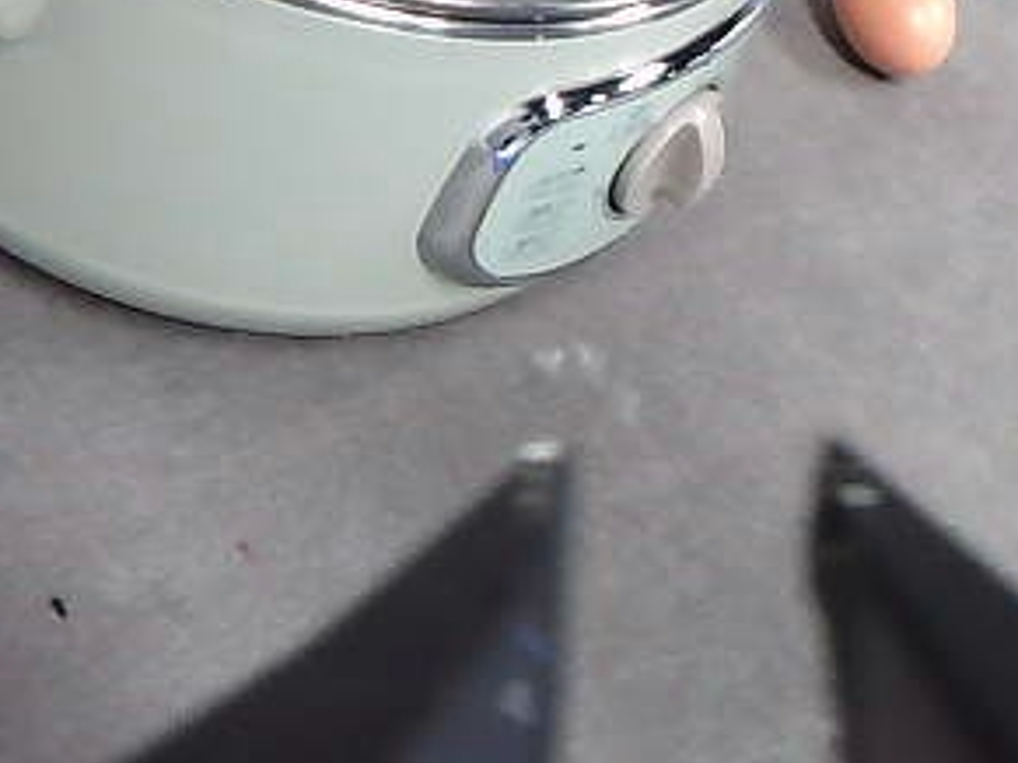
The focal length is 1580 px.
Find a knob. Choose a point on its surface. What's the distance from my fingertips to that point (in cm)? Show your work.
Where the fingertips would meet: pixel (693, 498), depth ≈ 13.3 cm
Knob: pixel (673, 166), depth ≈ 40.0 cm
Forward = object depth − fingertip depth = 40.0 − 13.3 = 26.7 cm
Right of the fingertips ≈ -0.5 cm
Down from the fingertips ≈ -3.0 cm
Distance = √(forward² + right² + down²) = √(26.7² + (-0.5)² + (-3.0)²) = 26.9 cm
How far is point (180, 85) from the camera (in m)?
0.329
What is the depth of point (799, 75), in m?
0.575
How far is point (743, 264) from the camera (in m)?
0.505
